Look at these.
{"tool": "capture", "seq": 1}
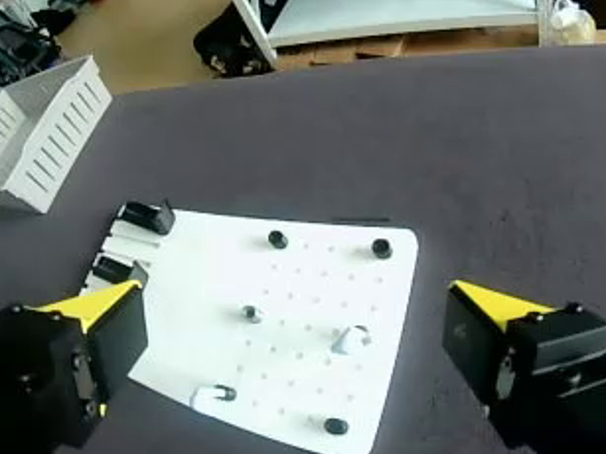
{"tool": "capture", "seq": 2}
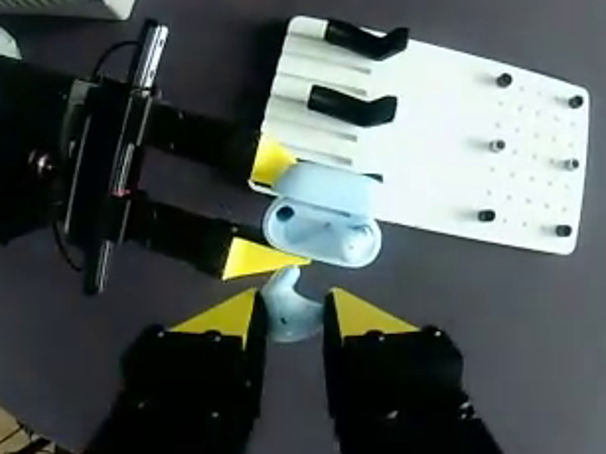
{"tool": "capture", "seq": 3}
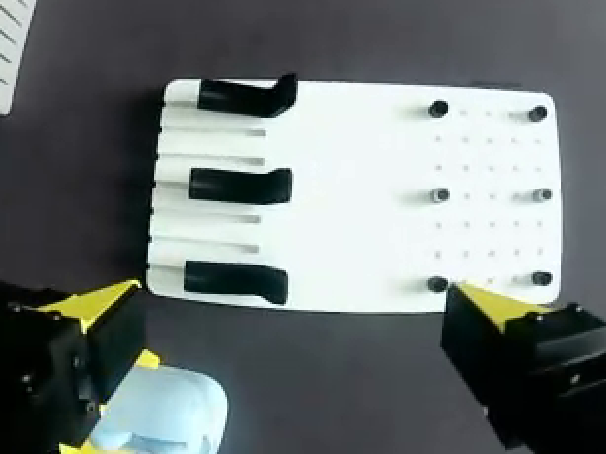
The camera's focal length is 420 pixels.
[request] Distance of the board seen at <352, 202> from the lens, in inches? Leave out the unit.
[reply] 10.9
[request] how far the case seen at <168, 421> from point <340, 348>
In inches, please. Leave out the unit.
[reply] 7.6
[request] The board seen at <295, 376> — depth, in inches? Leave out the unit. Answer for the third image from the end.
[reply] 10.4
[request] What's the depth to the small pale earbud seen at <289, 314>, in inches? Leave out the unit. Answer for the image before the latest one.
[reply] 4.2
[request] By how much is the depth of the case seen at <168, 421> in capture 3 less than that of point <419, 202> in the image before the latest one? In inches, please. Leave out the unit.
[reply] 9.0
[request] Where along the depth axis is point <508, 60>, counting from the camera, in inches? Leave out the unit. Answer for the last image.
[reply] 11.0
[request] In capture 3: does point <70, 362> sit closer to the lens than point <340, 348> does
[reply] Yes.
